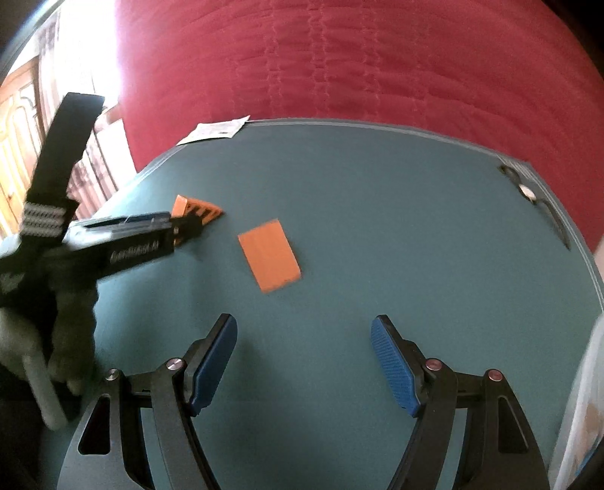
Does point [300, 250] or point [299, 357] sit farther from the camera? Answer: Point [300, 250]
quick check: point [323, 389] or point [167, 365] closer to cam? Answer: Point [167, 365]
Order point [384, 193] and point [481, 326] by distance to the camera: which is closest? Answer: Point [481, 326]
